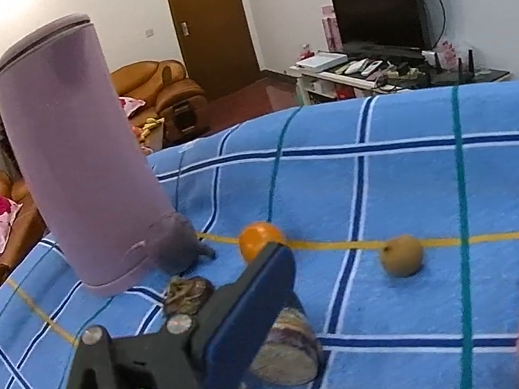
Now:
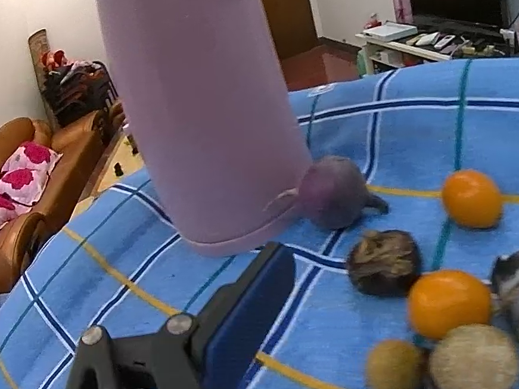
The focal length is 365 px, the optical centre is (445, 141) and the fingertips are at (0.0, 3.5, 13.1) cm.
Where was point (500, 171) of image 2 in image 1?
[302, 219]
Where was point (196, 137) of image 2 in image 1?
[70, 203]
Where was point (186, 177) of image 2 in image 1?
[70, 234]
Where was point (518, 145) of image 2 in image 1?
[322, 192]
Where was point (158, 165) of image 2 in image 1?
[53, 225]
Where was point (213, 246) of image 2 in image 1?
[100, 288]
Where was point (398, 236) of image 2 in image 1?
[196, 282]
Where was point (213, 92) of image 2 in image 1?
[75, 166]
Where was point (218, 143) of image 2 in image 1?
[85, 207]
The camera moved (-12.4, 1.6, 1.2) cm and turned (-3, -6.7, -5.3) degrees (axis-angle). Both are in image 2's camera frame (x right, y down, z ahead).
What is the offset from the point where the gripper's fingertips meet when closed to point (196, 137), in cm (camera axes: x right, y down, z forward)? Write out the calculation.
Same point in image 1: (70, 203)
Lens distortion: too large to triangulate
Depth by eye: about 19.5 cm
Right of the camera: about -16.0 cm
Down from the camera: about -0.3 cm
Offset = (right, down, depth) - fingertips = (-16.0, -0.3, 19.5) - (0.0, 3.5, 13.1) = (-16.0, -3.8, 6.4) cm
Between the fingers? no
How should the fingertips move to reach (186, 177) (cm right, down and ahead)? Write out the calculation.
Same point in image 1: (70, 234)
Lens distortion: too large to triangulate
Depth by eye: about 20.1 cm
Right of the camera: about -17.5 cm
Down from the camera: about 2.4 cm
Offset = (right, down, depth) - fingertips = (-17.5, 2.4, 20.1) - (0.0, 3.5, 13.1) = (-17.5, -1.1, 7.0) cm
Between the fingers? no
